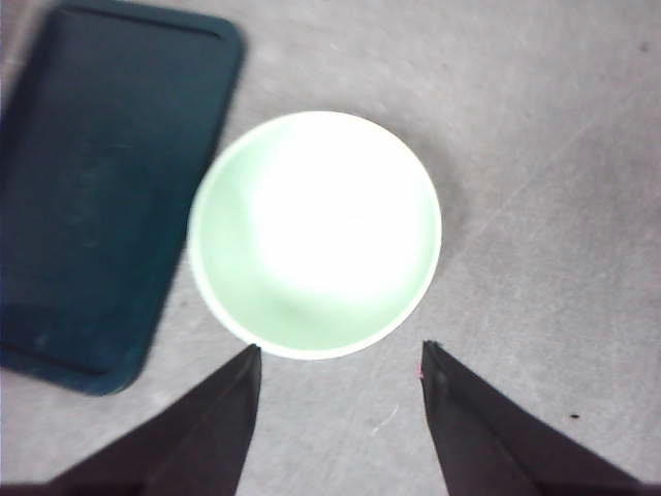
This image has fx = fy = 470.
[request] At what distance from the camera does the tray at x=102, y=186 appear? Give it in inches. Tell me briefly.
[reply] Close to 12.6 inches.
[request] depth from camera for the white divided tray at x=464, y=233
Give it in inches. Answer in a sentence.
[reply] There isn't a white divided tray in this view.
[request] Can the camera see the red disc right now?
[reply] No.
